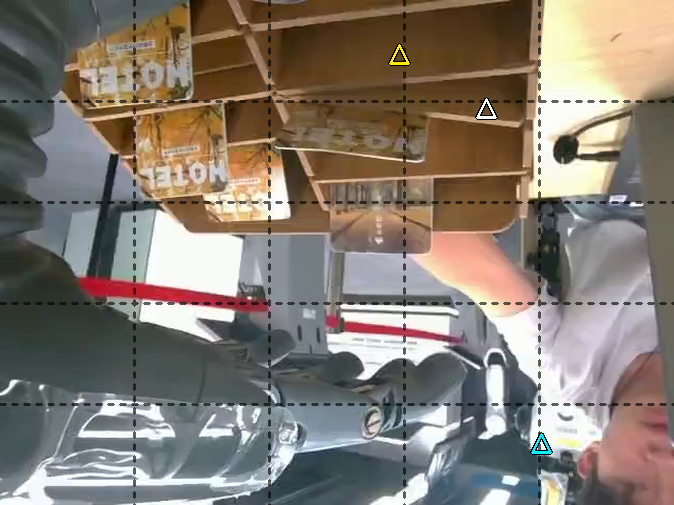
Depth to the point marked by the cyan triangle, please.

184.3 centimetres

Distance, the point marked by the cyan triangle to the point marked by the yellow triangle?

206.9 centimetres

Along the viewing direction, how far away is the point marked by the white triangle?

15.9 centimetres

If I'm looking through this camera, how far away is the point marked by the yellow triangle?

15.4 centimetres

